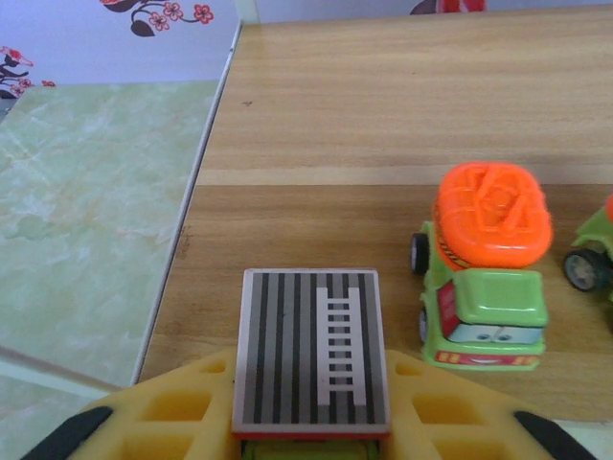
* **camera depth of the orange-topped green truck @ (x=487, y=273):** 8.9 cm
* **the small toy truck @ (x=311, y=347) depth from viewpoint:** 6.7 cm
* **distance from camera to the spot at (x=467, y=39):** 18.7 cm
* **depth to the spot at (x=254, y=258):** 13.1 cm
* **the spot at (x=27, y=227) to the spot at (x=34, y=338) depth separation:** 6.0 cm
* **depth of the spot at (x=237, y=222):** 14.0 cm
